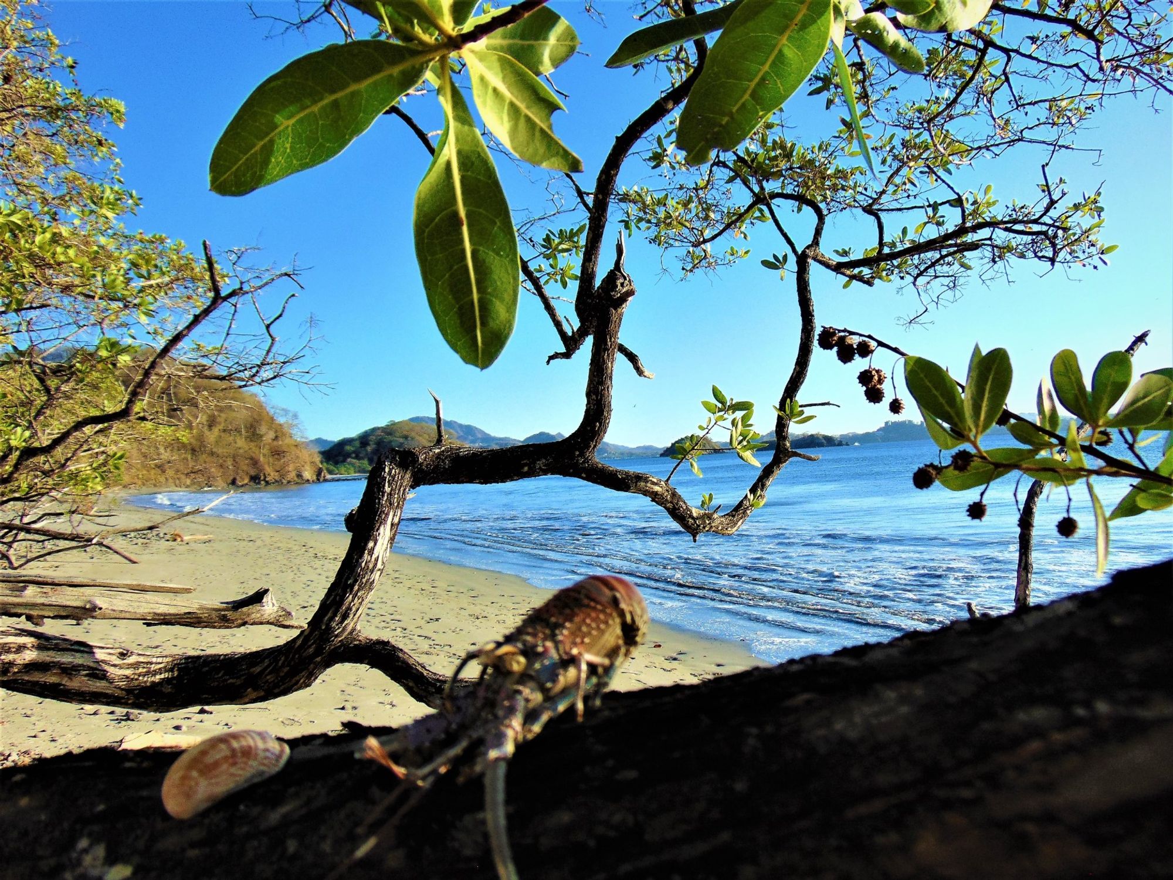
**Question:** Estimate how far from the lens the sunlit leaf near x=465, y=239 is. (in centimetres)
**Answer:** 22.8 centimeters

**Question:** What length does the sunlit leaf near x=465, y=239 have? (in centimetres)
**Answer:** 9.4 centimeters

**Question:** The sunlit leaf near x=465, y=239 — how wide is it in reality? (in centimetres)
**Answer:** 3.1 centimeters

